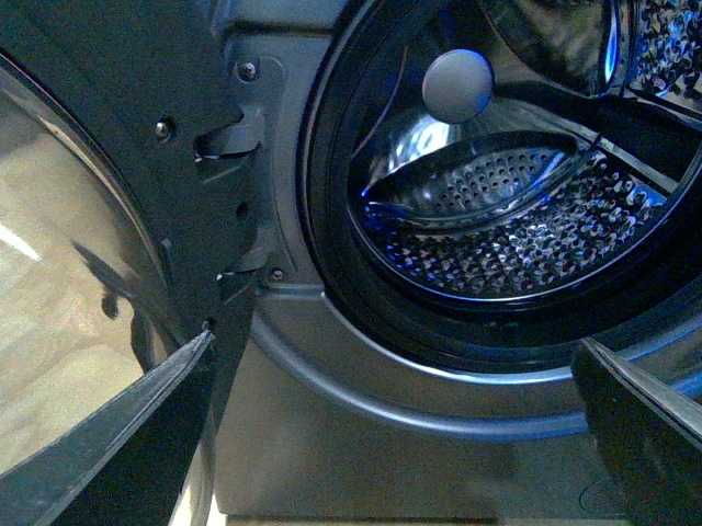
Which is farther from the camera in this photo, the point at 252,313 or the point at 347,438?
the point at 347,438

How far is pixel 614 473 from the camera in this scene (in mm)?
85

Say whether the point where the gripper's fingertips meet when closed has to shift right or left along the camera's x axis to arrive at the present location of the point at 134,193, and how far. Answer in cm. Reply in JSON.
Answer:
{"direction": "left", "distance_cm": 10.6}

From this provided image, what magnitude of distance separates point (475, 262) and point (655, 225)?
198 millimetres

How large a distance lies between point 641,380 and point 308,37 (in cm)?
24.8

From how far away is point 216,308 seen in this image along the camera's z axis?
0.279 m

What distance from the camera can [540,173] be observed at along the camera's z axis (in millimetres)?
704

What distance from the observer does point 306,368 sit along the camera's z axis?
0.396 meters

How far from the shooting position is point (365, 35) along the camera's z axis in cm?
24.9

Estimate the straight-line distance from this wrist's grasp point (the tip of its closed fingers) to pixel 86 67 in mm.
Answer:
153

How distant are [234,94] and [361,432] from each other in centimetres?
34.0

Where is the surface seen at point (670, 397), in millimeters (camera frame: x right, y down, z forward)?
(56, 22, 76)

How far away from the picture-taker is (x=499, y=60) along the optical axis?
68.6cm

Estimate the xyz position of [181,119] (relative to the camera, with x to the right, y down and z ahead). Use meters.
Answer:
(-0.082, -0.073, 0.211)

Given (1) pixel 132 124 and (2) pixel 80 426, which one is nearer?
(2) pixel 80 426

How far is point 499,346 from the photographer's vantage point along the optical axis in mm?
441

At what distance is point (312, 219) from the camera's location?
1.046 ft

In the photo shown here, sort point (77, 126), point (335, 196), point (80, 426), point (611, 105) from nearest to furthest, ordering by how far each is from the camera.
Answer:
point (80, 426)
point (77, 126)
point (335, 196)
point (611, 105)

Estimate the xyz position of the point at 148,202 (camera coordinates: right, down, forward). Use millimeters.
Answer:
(-93, -31, 201)

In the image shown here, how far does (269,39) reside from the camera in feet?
0.830

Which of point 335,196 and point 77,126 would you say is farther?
point 335,196

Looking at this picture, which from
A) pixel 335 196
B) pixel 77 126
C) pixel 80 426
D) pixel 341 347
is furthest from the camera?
pixel 341 347

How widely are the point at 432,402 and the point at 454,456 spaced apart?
8.6 centimetres

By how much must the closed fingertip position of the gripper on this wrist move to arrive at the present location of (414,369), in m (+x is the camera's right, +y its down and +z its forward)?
(0.049, 0.076, 0.310)

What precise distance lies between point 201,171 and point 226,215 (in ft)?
0.108

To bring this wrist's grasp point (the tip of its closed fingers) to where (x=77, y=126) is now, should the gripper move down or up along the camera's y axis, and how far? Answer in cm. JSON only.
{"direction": "up", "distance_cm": 7.1}

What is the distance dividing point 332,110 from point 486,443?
379mm
